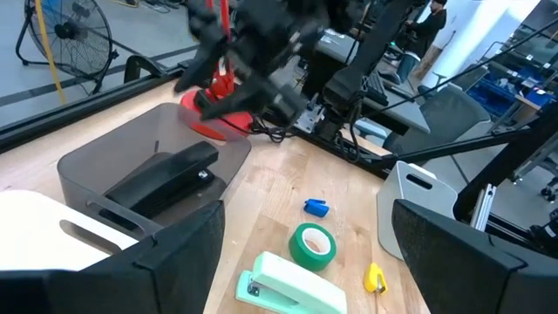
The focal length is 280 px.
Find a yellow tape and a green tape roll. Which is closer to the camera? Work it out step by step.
Yellow tape: pixel (51, 64), depth ≈ 97.1 cm
Green tape roll: pixel (312, 248), depth ≈ 37.4 cm
Comparison: 37.4 < 97.1
Answer: green tape roll
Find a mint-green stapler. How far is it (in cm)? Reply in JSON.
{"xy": [280, 287], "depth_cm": 28.5}
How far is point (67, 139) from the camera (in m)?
0.374
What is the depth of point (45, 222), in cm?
22.6
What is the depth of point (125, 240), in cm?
21.8
